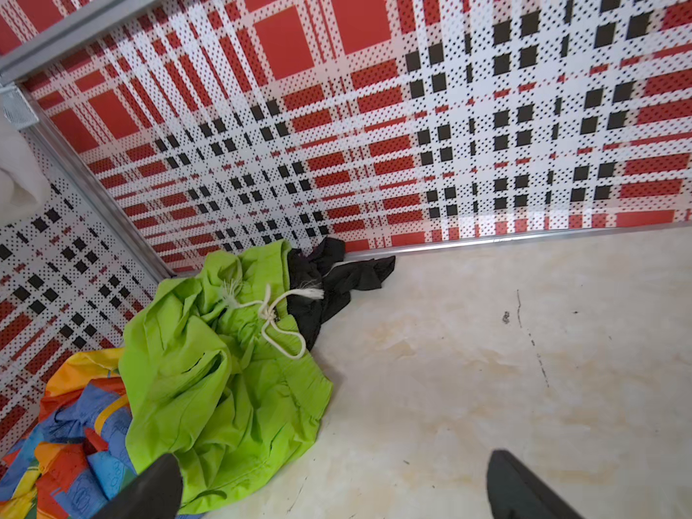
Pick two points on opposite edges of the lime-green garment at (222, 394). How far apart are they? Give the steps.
True size ≈ 31.7 cm
Edges: (187, 278), (252, 492)
Apparent size = √((252 - 187)² + (492 - 278)²) = 224 px
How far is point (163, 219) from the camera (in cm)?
76.6
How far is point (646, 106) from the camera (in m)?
0.42
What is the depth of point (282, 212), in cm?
68.3
